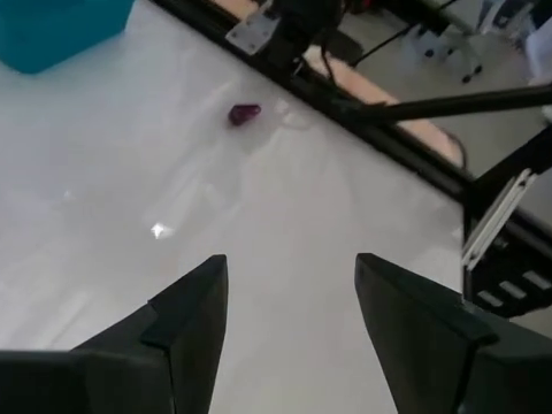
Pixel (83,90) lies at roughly 39 centimeters from the camera.
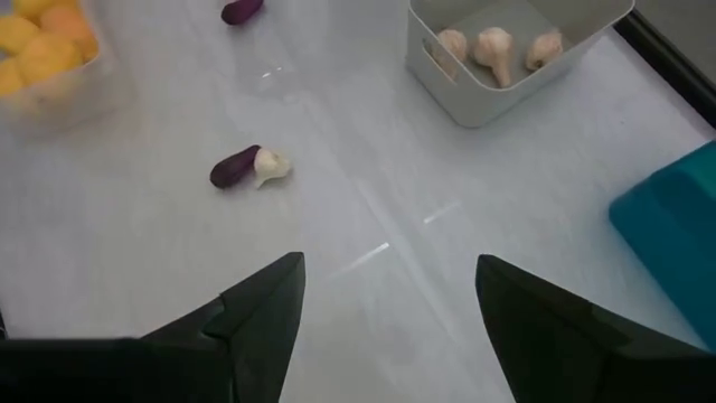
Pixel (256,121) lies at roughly 39 centimeters from the camera.
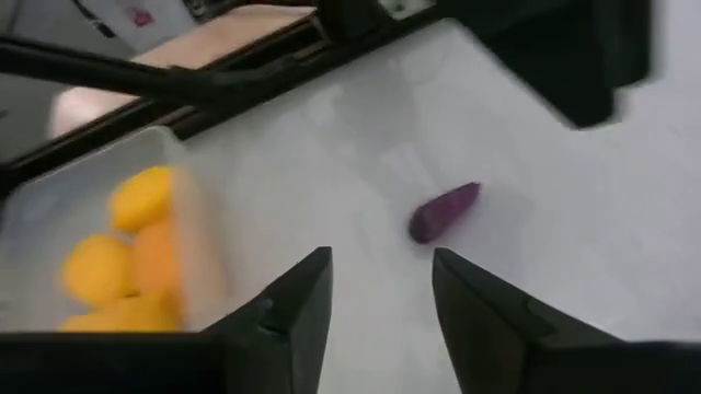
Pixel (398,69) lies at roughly 31 centimeters from the camera.
